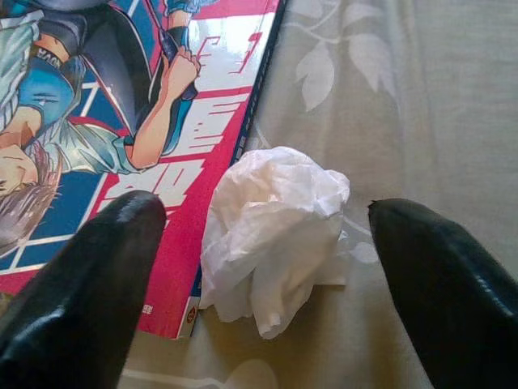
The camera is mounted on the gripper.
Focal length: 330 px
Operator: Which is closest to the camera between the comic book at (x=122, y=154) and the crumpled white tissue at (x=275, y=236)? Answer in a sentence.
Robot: Between the comic book at (x=122, y=154) and the crumpled white tissue at (x=275, y=236), the one that comes first in depth is the crumpled white tissue.
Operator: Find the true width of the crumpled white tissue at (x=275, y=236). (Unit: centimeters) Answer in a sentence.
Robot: In reality, the crumpled white tissue at (x=275, y=236) is 5.6 centimeters wide.
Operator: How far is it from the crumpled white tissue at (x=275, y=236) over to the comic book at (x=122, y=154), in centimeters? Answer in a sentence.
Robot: Between the crumpled white tissue at (x=275, y=236) and the comic book at (x=122, y=154), the distance is 8.4 centimeters.
